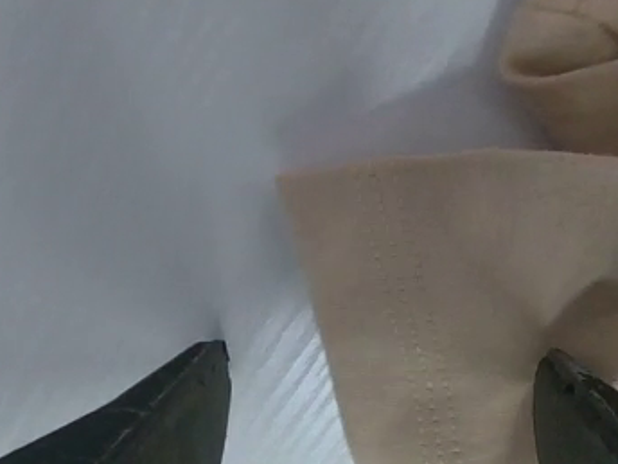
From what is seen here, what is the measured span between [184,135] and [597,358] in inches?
3.22

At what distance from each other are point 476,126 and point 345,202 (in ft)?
0.10

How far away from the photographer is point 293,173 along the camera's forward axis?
13.8 centimetres

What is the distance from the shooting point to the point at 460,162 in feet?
0.41

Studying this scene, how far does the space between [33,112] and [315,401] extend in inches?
3.02

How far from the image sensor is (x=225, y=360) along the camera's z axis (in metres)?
0.14

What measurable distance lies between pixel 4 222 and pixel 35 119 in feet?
0.06

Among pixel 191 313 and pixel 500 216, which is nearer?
pixel 500 216

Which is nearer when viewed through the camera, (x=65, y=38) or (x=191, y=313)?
(x=65, y=38)

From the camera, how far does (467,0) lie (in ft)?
0.44

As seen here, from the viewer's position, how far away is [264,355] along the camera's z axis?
154 mm

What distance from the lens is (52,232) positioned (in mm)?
140

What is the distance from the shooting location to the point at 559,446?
4.70 inches

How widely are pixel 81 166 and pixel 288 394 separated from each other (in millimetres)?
60

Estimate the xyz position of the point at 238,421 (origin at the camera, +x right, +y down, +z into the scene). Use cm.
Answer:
(-1.4, 3.9, 15.9)

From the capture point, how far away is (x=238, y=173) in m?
0.14

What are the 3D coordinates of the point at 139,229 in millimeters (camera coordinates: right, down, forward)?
(-30, 0, 142)

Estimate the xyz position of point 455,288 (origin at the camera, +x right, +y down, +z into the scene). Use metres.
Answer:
(0.026, 0.010, 0.133)

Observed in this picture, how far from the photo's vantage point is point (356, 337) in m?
0.14
